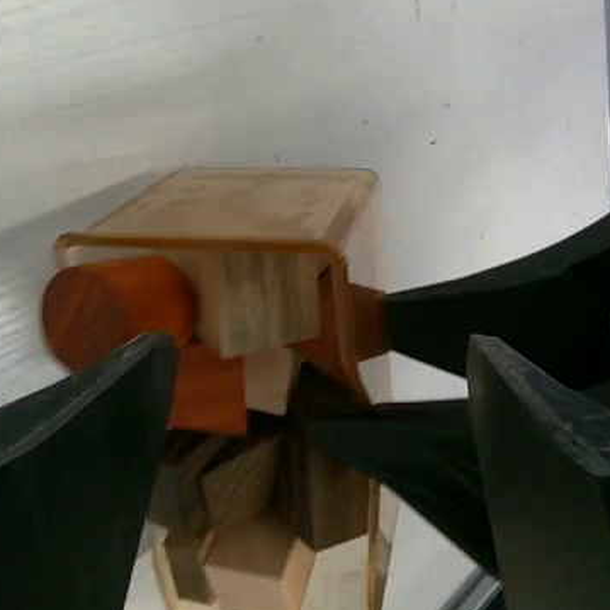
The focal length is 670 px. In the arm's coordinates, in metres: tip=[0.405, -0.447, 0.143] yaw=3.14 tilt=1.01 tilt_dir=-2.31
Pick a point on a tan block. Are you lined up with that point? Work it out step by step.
Tan block: pixel (259, 564)
Where the gripper would land if lowered vertically: (201, 311)
Error right in the picture ≈ 0.024 m
Error up in the picture ≈ -0.094 m
Picture right, in the arm's axes = (cos(yaw), sin(yaw)) = (cos(3.14), sin(3.14)) = (-1.000, 0.002)
Picture up, in the arm's axes = (-sin(yaw), cos(yaw)) = (-0.002, -1.000)
Move = error right · picture right + error up · picture up = 0.024 · (-1.000, 0.002) + (-0.094) · (-0.002, -1.000) = (-0.024, 0.094) m
Target = tip + move = (0.405, -0.447) + (-0.024, 0.094) = (0.381, -0.353) m
Length of the move = √((-0.024)² + 0.094²) = 0.097 m
Lined up (within 0.02 m)? 0.097 ≥ 0.02, so no
